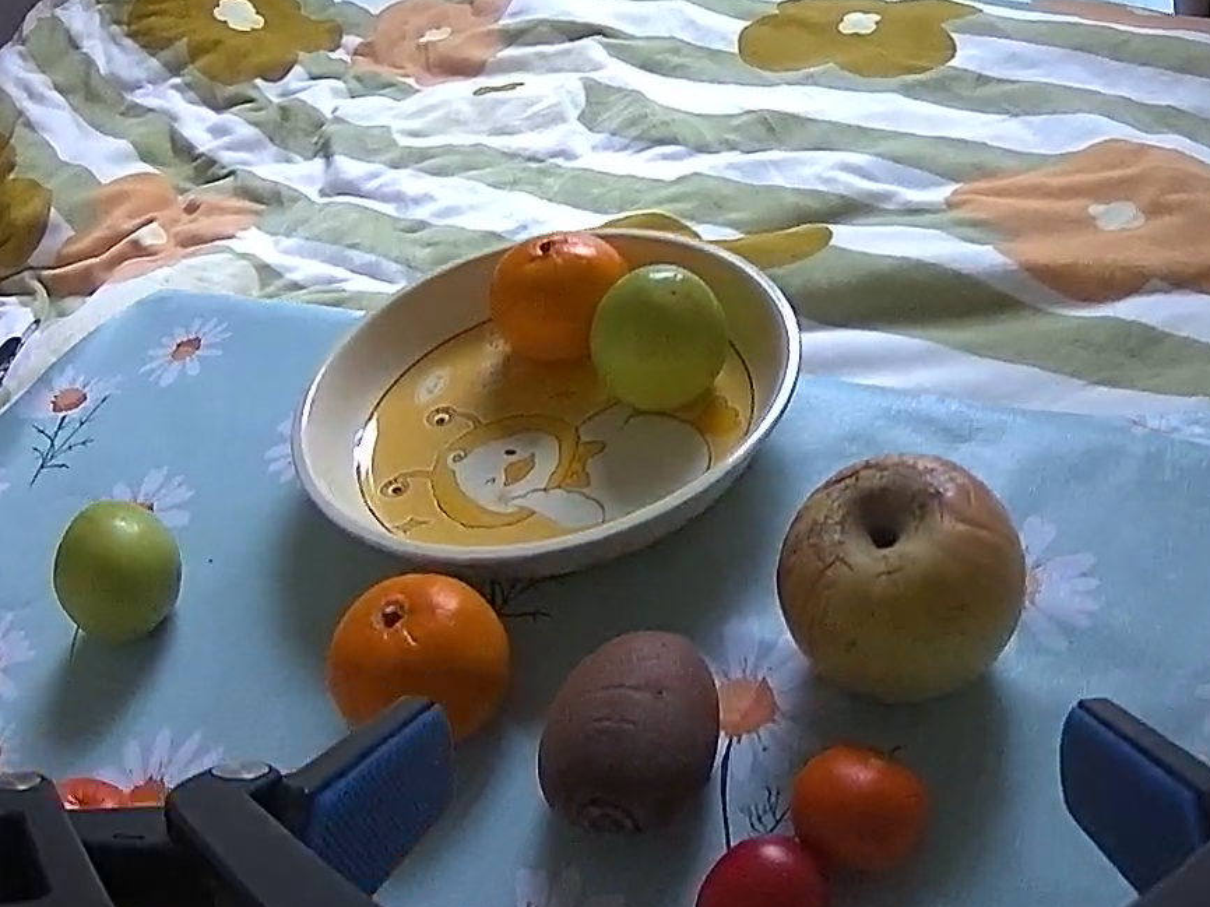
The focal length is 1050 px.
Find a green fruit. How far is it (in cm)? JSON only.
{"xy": [655, 333], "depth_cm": 38.6}
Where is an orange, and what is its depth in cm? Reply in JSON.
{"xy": [415, 636], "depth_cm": 29.3}
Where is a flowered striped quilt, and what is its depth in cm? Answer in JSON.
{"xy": [1075, 207], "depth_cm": 84.2}
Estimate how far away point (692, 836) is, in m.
0.283
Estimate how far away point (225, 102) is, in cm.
115.7
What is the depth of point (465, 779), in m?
0.303
